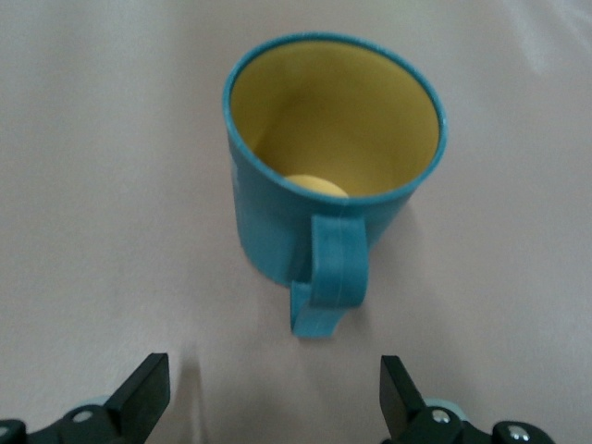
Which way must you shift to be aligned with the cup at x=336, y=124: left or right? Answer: right
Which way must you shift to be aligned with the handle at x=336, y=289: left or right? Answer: right
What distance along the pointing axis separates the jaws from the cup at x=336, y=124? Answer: 25 mm
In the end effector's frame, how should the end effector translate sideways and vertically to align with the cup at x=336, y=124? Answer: right by 29 mm, up by 111 mm
